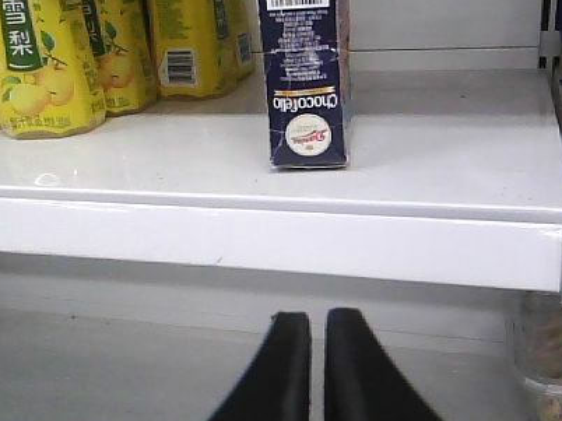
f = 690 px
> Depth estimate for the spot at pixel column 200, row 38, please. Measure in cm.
Relative to the camera, the spot at pixel column 200, row 38 sits at a depth of 54.7 centimetres.
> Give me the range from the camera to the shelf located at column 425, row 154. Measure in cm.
From the viewpoint of this photo, the shelf located at column 425, row 154 is 37.9 centimetres away.
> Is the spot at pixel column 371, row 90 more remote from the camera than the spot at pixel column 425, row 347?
Nope
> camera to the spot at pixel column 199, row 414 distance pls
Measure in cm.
Relative to the camera, the spot at pixel column 199, row 414 sits at a depth of 67.5 centimetres.
